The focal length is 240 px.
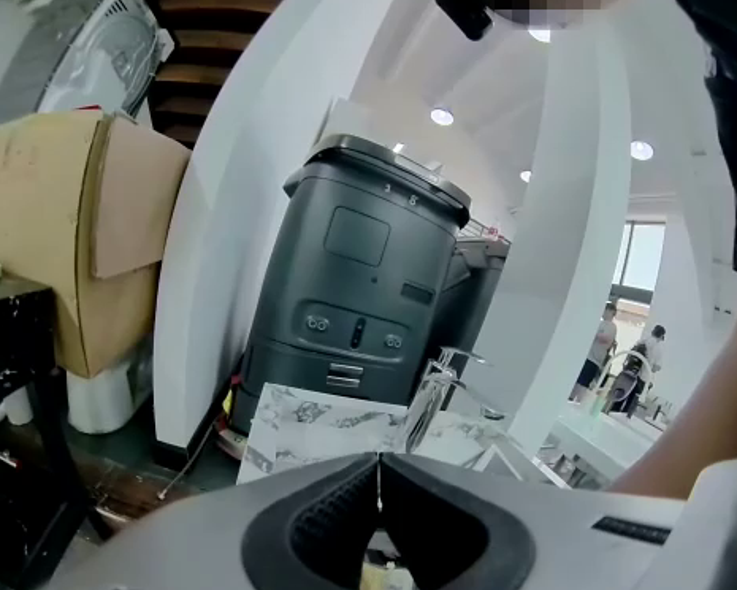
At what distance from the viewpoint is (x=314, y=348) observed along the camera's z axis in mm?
630

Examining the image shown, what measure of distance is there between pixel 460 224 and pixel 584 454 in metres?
0.802

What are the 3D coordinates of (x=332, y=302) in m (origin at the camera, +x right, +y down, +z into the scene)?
(-0.096, 0.018, 0.631)

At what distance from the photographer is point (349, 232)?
625 millimetres

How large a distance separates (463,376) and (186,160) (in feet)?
3.041

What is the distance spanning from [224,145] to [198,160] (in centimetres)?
6.5

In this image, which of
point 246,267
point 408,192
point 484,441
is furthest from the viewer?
point 246,267

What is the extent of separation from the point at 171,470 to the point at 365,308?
757mm

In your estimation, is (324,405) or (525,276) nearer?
(324,405)

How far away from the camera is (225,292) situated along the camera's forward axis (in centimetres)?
70.4

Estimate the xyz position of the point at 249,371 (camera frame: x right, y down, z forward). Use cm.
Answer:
(-35.0, 21.6, 63.5)

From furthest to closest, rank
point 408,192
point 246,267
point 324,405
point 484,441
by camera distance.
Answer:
point 246,267 > point 408,192 > point 484,441 > point 324,405

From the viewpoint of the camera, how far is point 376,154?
559 millimetres

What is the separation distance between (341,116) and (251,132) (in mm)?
1377

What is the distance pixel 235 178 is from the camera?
536 mm

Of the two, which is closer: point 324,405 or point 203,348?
point 324,405

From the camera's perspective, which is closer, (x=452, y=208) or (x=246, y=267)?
(x=452, y=208)

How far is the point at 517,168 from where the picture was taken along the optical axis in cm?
467.7

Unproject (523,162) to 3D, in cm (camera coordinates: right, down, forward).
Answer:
(337.5, -307.1, 456.4)

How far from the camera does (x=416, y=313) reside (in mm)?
715

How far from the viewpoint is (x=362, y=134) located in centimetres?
163.3

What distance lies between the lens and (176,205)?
448 millimetres

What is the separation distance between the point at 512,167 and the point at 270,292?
19.895ft
